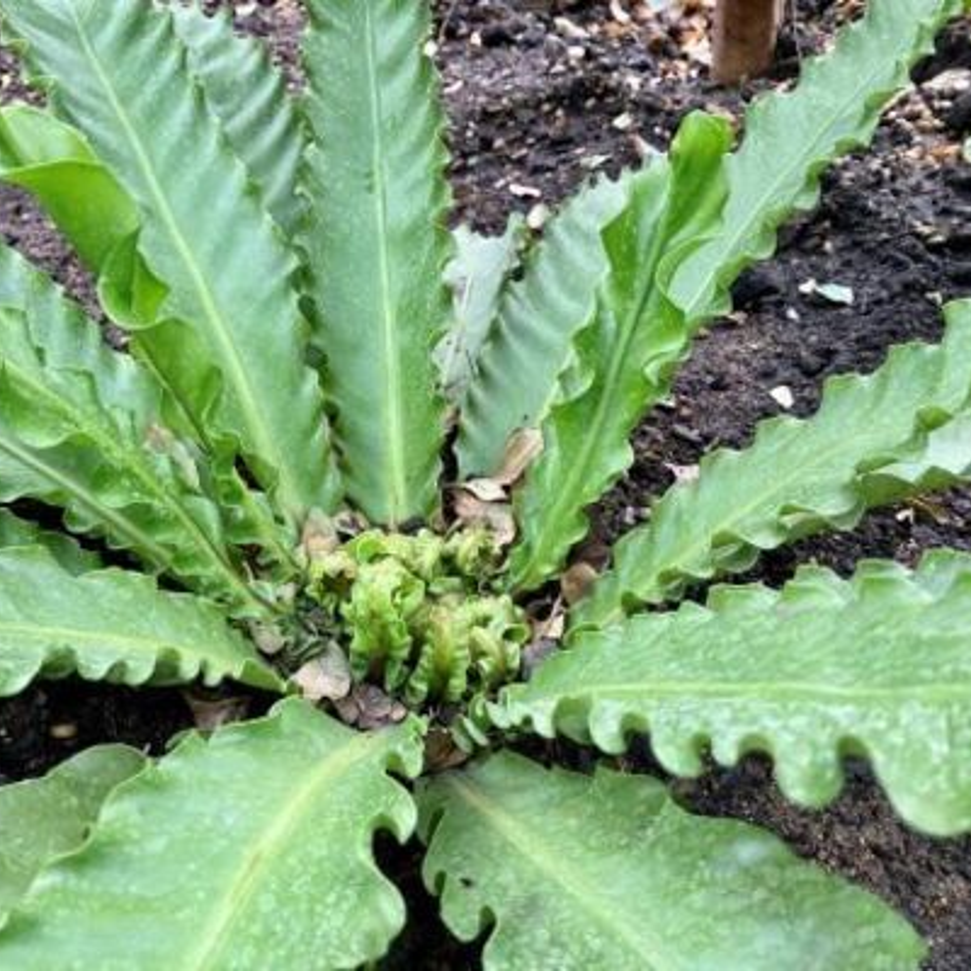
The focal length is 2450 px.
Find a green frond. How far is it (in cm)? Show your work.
Pixel: (622, 345)
Edges: (525, 588), (710, 117)
Apparent size = √((710 - 525)² + (588 - 117)²) = 506 px
Actual size ≈ 28.6 cm
Depth = focal length × actual size / apparent size = 2450 × 28.6 / 506 = 138.5 cm
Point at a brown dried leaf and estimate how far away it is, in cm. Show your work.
Pixel: (370, 707)
Edges: (336, 705), (406, 712)
Apparent size = √((406 - 336)² + (712 - 705)²) = 70 px
Actual size ≈ 4.2 cm
Depth = focal length × actual size / apparent size = 2450 × 4.2 / 70 = 147.0 cm
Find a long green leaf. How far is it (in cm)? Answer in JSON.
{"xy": [814, 683], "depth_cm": 116.9}
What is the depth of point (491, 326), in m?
1.65
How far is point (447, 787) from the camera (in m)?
1.39
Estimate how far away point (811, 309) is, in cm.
184.6
